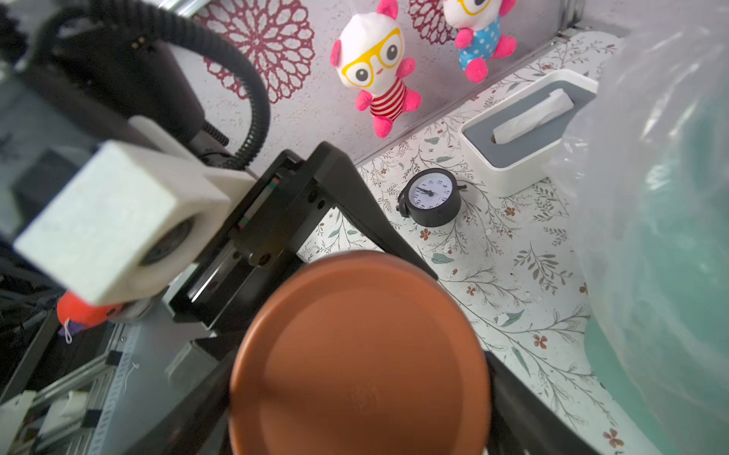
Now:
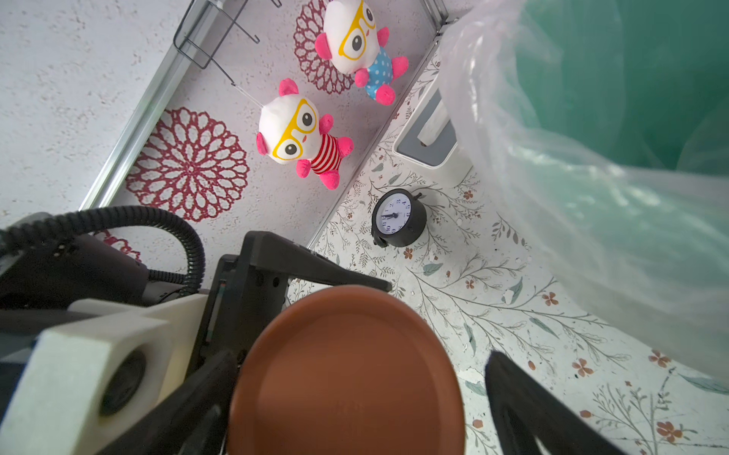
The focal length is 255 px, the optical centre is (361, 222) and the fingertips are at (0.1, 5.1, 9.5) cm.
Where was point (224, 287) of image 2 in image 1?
[277, 184]
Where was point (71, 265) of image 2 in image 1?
[141, 65]
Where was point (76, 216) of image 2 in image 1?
[170, 18]
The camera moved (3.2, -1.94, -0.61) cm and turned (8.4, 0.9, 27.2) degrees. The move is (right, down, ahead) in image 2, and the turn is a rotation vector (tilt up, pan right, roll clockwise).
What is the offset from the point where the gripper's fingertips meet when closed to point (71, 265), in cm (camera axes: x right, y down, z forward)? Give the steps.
Same point in image 1: (141, 65)
Lens distortion: small, but non-square pixels can throw off triangulation
Estimated depth ≈ 12.8 cm
Right of the camera ≈ -14.6 cm
Down from the camera ≈ 2.0 cm
Offset = (right, down, depth) − fingertips = (-14.6, 2.0, 12.8) − (0.1, 5.1, 9.5) = (-14.7, -3.1, 3.3) cm
If I closed now, would that point be between the fingertips? no
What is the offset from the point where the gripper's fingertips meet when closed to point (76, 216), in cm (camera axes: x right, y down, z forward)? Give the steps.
Same point in image 1: (170, 18)
Lens distortion: small, but non-square pixels can throw off triangulation
Estimated depth ≈ 11.3 cm
Right of the camera = (x − centre x) × depth ÷ focal length = (76 − 361) × 11.3 ÷ 255 = -12.6 cm
Down from the camera = (y − centre y) × depth ÷ focal length = (216 − 222) × 11.3 ÷ 255 = -0.3 cm
Offset = (right, down, depth) − fingertips = (-12.6, -0.3, 11.3) − (0.1, 5.1, 9.5) = (-12.7, -5.4, 1.8) cm
If I closed now, would that point be between the fingertips? no
